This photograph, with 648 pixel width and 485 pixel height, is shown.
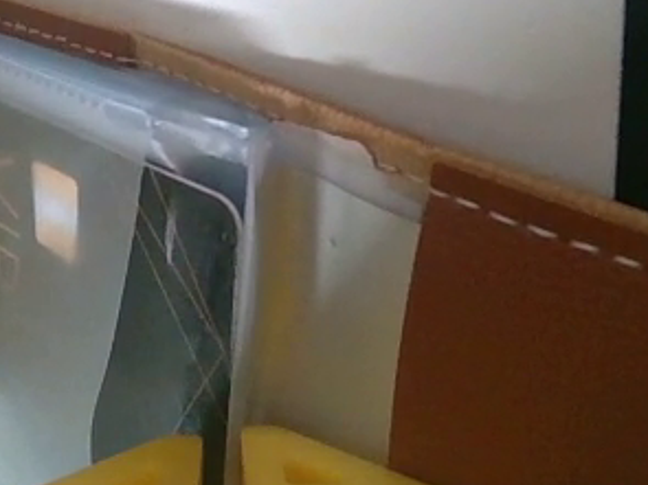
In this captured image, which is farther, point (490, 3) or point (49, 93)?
point (49, 93)

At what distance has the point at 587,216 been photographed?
6.5 centimetres

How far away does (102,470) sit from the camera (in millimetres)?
80

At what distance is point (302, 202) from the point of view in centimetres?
8.6

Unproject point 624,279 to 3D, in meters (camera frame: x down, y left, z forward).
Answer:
(0.002, -0.021, 0.065)

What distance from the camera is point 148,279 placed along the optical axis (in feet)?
0.312

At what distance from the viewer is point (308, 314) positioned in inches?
3.55

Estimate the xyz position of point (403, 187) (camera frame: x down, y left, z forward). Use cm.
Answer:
(-0.5, -0.7, 7.8)

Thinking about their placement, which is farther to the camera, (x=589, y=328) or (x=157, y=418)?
(x=157, y=418)

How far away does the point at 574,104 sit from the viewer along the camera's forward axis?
2.62 inches

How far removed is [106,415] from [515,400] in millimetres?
53

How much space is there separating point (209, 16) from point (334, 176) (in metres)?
0.022

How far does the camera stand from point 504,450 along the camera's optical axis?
7.5cm

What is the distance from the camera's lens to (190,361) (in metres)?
0.095

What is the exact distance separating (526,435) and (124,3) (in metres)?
0.063

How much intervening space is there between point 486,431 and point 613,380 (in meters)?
0.013

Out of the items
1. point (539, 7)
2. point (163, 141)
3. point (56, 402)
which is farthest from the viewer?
point (56, 402)

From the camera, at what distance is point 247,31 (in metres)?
0.086

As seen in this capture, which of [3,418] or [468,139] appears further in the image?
[3,418]

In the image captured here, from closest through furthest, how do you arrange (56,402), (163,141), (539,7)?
(539,7) → (163,141) → (56,402)

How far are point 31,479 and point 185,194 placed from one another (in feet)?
0.182

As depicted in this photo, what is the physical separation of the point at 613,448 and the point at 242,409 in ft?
0.126

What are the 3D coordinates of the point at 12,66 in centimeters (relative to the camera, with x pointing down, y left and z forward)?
(-2.0, 3.6, 9.7)
